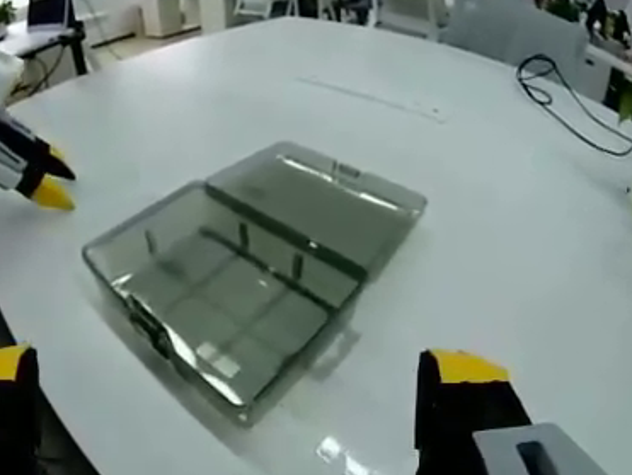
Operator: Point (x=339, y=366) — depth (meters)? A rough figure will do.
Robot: about 0.22 meters
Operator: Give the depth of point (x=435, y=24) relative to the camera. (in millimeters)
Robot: about 1743 millimeters
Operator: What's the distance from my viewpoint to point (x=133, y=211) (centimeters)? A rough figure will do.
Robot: about 31 centimeters
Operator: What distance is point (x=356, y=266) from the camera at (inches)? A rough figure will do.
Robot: about 9 inches
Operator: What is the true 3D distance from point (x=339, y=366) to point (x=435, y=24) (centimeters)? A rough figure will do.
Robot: about 210 centimeters
